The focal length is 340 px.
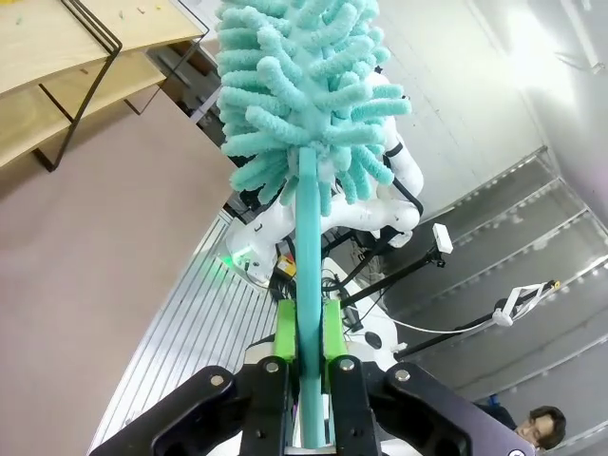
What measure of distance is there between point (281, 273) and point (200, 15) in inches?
75.99

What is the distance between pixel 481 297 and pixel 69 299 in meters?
3.157

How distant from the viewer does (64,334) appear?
0.512 meters

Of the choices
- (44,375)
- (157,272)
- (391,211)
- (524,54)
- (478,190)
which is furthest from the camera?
(478,190)

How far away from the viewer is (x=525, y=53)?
7.615ft

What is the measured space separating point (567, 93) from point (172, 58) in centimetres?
354.6

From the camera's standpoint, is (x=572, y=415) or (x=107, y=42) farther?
(x=572, y=415)

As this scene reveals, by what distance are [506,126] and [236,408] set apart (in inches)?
164.93

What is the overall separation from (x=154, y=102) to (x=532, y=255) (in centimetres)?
316.7

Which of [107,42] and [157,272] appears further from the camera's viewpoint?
[157,272]

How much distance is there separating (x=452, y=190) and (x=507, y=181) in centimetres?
70.3

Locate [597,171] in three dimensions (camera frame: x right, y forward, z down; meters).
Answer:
(2.489, 2.142, -0.528)

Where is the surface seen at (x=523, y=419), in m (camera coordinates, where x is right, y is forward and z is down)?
(1.541, 1.823, 1.307)

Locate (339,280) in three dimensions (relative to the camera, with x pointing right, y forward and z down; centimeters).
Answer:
(15.1, 146.9, 20.3)

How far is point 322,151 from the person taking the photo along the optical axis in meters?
0.130

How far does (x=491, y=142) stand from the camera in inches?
137.51

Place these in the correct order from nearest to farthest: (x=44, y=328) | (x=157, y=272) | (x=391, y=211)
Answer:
(x=44, y=328), (x=157, y=272), (x=391, y=211)

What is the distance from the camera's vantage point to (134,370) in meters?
0.722

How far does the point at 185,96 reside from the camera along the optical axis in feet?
9.172

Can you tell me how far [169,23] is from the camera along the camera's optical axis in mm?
682

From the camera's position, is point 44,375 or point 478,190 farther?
point 478,190

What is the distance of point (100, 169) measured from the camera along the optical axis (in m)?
0.756

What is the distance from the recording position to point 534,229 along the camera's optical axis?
286.2 centimetres
